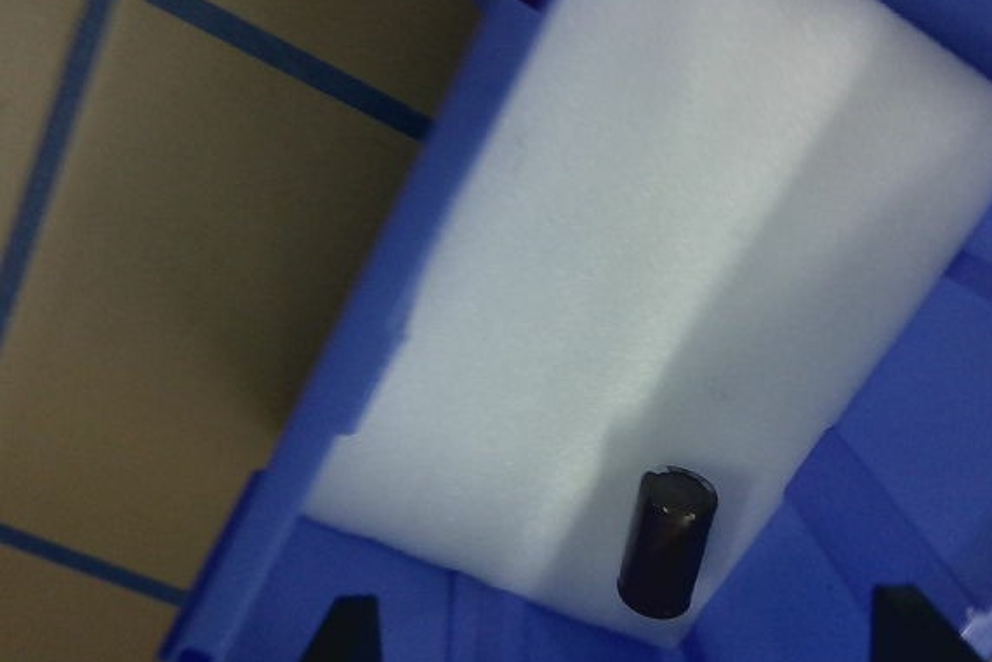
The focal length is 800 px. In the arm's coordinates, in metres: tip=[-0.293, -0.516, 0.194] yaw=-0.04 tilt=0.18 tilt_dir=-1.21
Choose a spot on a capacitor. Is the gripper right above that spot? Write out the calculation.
Capacitor: pixel (678, 501)
Where the gripper would land: (559, 341)
Gap right in the image ≈ 0.049 m
Gap up in the image ≈ -0.068 m
Image right, in the arm's axes = (cos(yaw), sin(yaw)) = (cos(-0.04), sin(-0.04)) = (0.999, -0.040)
Image up, in the arm's axes = (-sin(yaw), cos(yaw)) = (0.040, 0.999)
Move = gap right × image right + gap up × image up = 0.049 × (0.999, -0.040) + (-0.068) × (0.040, 0.999) = (0.046, -0.070) m
Goal = tip + move = (-0.293, -0.516) + (0.046, -0.070) = (-0.247, -0.586) m
Distance to move = √(0.046² + (-0.070)²) = 0.084 m
Lined up (within 0.02 m)? 0.084 ≥ 0.02, so no
